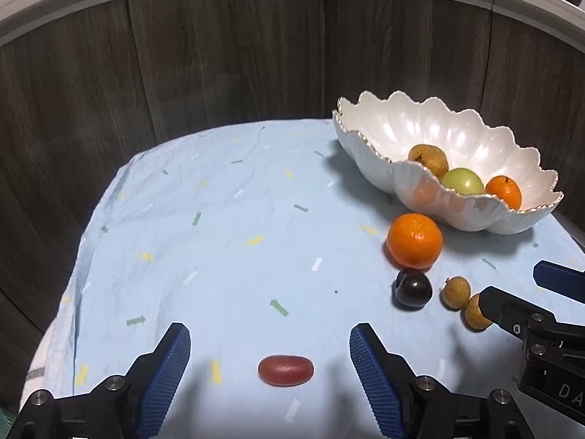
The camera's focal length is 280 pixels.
Roughly how long would you say the red grape tomato near (286, 370) is? About 3.1cm
Please compute the straight-line distance between the light blue confetti-print cloth near (204, 226) and the red grape tomato near (286, 370). About 15.1cm
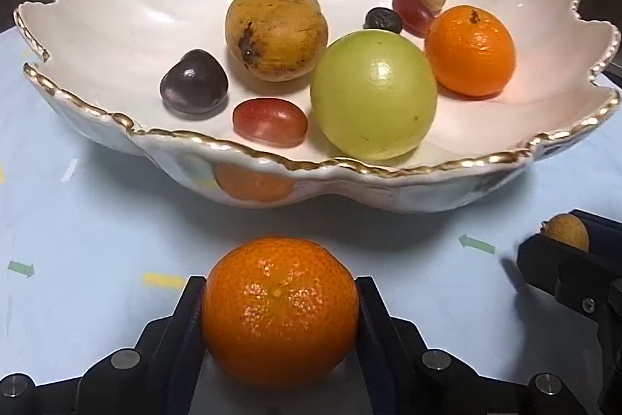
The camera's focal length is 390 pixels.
Please compute the straight-line distance between the yellow-brown fruit near (275, 31) and the mandarin near (280, 315). About 11.2cm
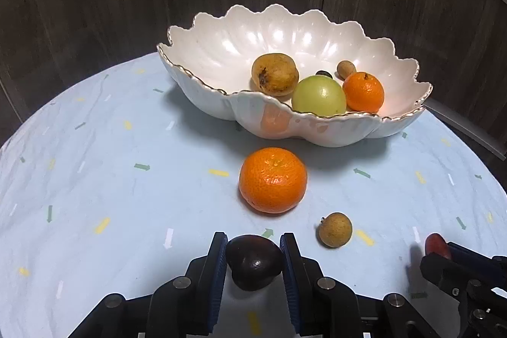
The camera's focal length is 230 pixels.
Please compute the straight-line distance between the dark plum near (253, 261) and the pale blue cloth near (104, 149). About 18.0cm
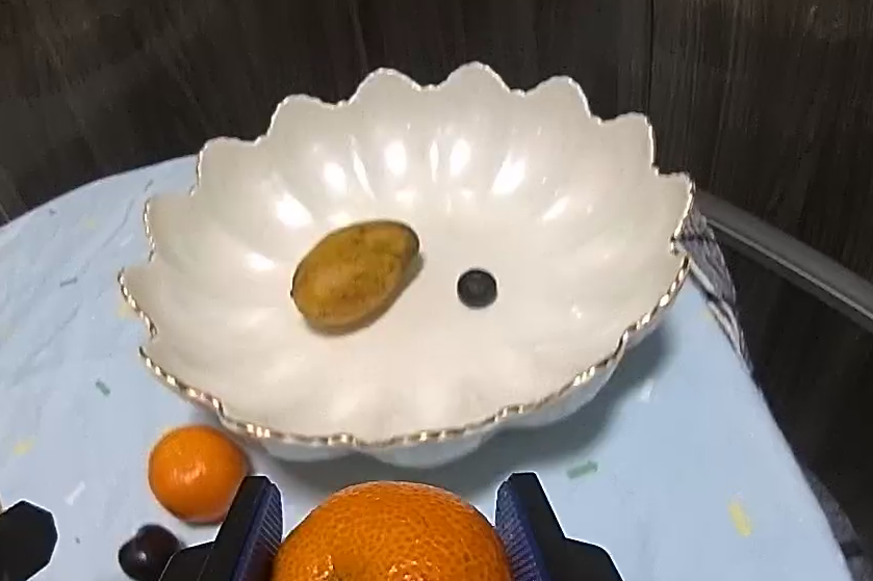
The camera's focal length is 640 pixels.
Please compute the straight-line distance between the bowl near (535, 188) and the dark berry near (476, 287). About 8.8cm
